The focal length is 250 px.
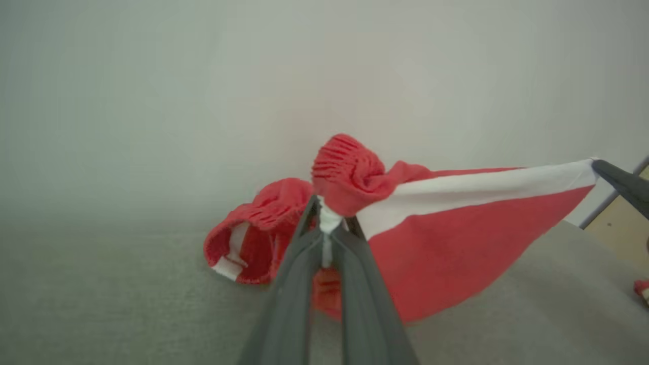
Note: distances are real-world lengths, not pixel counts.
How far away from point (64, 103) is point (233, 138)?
142mm

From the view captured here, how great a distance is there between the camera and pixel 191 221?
1.012 ft

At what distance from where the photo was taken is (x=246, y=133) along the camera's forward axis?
0.894ft

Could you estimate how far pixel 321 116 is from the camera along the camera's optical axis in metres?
0.294

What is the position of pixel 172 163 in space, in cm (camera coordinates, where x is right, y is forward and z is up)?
(-15.7, 26.1, 1.3)

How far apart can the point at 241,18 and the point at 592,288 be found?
49.3 centimetres

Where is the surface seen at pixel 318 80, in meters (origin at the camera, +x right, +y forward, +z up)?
(-0.003, 0.269, 0.104)

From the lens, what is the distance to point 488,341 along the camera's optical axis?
0.176 metres

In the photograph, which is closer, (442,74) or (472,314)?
(472,314)

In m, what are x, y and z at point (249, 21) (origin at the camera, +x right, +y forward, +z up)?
(-0.063, 0.216, 0.136)

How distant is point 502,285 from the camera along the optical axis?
247mm

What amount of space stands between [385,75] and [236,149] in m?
0.195

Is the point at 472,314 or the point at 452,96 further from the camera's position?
the point at 452,96

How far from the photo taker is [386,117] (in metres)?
0.330

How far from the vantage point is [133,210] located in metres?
0.275

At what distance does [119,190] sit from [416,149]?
383 mm

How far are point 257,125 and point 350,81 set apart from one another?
0.116 metres

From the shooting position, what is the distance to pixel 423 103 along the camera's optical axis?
338 mm

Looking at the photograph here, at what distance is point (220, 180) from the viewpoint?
0.293 metres

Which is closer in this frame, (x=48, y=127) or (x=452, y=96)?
(x=48, y=127)

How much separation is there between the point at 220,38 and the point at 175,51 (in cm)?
3.9
